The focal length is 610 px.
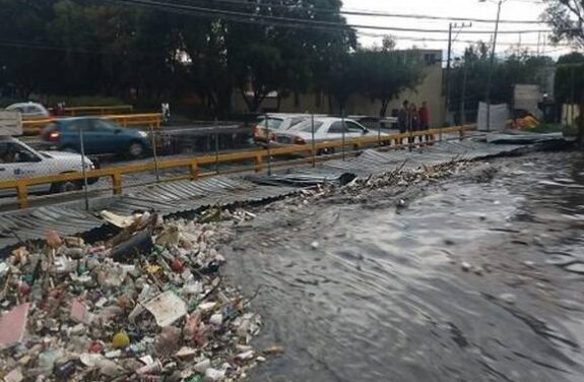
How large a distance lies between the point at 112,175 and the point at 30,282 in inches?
219

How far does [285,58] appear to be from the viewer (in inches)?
1556

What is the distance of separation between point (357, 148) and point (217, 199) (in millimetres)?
8673

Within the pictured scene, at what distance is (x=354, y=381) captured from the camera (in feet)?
16.9

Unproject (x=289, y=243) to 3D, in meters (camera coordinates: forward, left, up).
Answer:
(9.70, 0.03, -0.83)

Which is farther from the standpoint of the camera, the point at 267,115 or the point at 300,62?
the point at 300,62

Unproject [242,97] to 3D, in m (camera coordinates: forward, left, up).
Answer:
(48.18, 3.92, 7.39)

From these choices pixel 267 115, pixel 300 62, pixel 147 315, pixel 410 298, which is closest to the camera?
pixel 147 315

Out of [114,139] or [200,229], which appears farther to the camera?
[114,139]

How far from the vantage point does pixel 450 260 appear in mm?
8732

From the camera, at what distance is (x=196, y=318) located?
19.5 feet

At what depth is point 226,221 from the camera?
10.9 m

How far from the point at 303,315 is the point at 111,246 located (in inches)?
117

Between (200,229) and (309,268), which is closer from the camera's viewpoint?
(309,268)

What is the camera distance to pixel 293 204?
12629 millimetres

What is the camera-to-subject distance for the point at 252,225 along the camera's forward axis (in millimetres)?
10809

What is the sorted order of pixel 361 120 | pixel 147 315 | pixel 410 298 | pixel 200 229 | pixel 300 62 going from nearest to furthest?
1. pixel 147 315
2. pixel 410 298
3. pixel 200 229
4. pixel 361 120
5. pixel 300 62

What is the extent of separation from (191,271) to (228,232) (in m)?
2.54

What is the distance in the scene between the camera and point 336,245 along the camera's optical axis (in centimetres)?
959

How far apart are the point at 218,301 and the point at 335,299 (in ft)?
4.57

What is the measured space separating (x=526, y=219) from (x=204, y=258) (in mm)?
6433

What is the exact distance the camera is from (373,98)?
4850 centimetres

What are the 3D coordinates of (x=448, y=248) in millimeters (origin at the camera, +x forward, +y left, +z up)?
(9441, -2389, -878)
